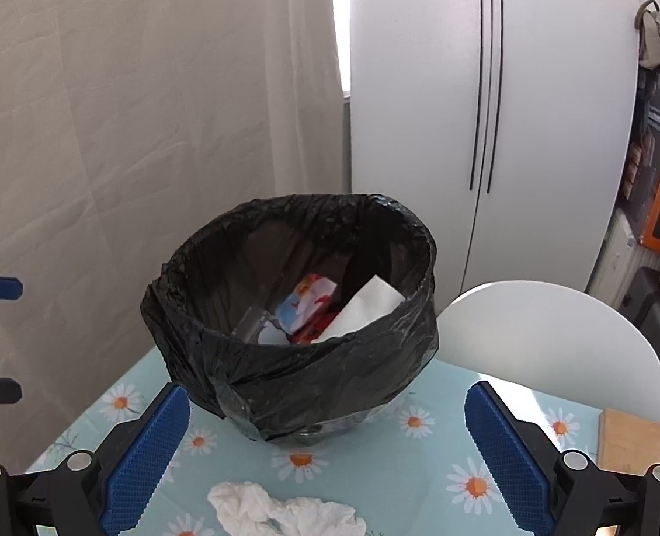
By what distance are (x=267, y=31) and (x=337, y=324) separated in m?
0.799

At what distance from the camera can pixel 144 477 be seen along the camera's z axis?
0.072 metres

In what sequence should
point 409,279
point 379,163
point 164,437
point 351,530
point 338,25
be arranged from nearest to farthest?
point 164,437 → point 351,530 → point 409,279 → point 338,25 → point 379,163

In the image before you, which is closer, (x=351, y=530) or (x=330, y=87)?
(x=351, y=530)

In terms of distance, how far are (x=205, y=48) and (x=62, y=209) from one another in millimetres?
438

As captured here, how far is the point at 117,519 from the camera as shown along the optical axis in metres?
0.055

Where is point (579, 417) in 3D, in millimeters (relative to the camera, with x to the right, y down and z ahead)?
(305, 177, 332)

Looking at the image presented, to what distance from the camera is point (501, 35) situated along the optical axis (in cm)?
84.5

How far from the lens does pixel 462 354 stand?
47.1 centimetres

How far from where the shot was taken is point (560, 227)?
106.3cm

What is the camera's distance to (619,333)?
0.365m

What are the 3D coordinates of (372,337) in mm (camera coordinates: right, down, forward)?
(27, 44, 228)

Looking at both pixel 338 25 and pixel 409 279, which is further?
pixel 338 25

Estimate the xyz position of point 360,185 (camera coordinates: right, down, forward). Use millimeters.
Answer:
(119, -326, 1400)

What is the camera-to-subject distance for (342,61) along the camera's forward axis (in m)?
1.144

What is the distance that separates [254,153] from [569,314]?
0.777 metres

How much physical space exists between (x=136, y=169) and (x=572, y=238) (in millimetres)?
1299

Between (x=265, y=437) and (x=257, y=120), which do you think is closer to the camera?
(x=265, y=437)

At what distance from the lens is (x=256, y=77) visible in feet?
2.589

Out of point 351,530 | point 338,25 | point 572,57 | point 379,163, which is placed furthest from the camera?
point 379,163

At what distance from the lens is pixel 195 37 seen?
0.595 meters

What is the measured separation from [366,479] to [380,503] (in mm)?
29

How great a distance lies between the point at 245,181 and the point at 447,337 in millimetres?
625
